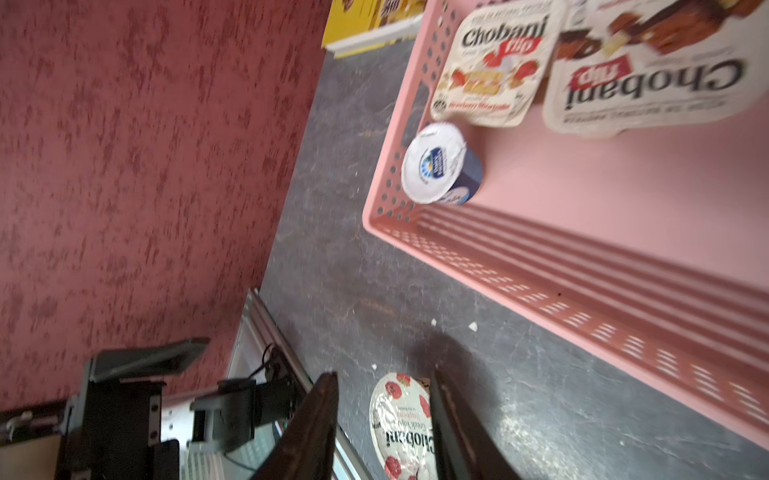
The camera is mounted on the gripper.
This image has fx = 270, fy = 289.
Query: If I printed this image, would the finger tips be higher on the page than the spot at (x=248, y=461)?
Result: yes
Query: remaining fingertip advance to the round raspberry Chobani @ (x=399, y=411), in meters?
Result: 0.108 meters
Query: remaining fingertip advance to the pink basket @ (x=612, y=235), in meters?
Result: 0.126 meters
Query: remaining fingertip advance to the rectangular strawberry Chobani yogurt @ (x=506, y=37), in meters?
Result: 0.235 meters
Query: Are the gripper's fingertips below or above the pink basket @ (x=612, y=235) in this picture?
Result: below
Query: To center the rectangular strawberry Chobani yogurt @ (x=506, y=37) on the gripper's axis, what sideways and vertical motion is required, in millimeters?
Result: right: 114 millimeters / up: 129 millimeters
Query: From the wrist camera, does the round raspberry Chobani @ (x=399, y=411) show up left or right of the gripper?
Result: right
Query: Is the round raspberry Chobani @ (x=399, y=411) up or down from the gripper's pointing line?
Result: down
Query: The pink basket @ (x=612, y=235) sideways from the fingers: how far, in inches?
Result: right: 7.1 inches
